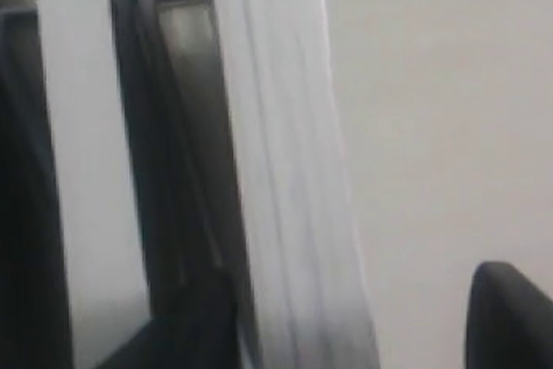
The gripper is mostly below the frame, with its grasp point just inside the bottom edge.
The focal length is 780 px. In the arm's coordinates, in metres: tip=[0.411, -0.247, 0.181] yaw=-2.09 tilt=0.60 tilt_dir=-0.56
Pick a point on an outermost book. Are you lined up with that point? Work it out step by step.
Outermost book: pixel (283, 187)
Spot straight below the gripper: (362, 359)
Gap right in the picture ≈ -0.013 m
Gap up in the picture ≈ 0.024 m
Picture right, in the arm's axes = (cos(yaw), sin(yaw)) = (cos(-2.09), sin(-2.09)) = (-0.496, -0.868)
Picture up, in the arm's axes = (-sin(yaw), cos(yaw)) = (0.868, -0.496)
Move = gap right · picture right + gap up · picture up = -0.013 · (-0.496, -0.868) + 0.024 · (0.868, -0.496) = (0.027, -0.001) m
Goal = tip + move = (0.411, -0.247) + (0.027, -0.001) = (0.438, -0.248) m
Distance to move = √(0.027² + (-0.001)²) = 0.027 m
Lined up (within 0.02 m)? 0.027 ≥ 0.02, so no
